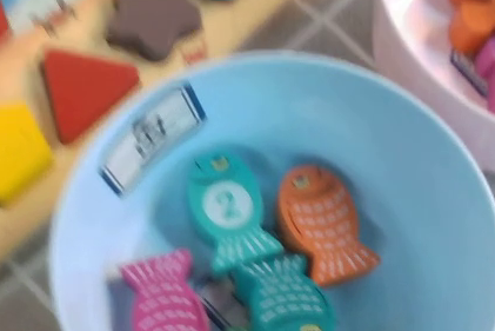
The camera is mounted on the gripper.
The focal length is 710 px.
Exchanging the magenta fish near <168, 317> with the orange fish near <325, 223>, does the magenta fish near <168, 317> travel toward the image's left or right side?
right
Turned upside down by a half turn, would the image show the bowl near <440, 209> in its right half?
no
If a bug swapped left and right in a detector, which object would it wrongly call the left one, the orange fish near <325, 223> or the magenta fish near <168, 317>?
the orange fish
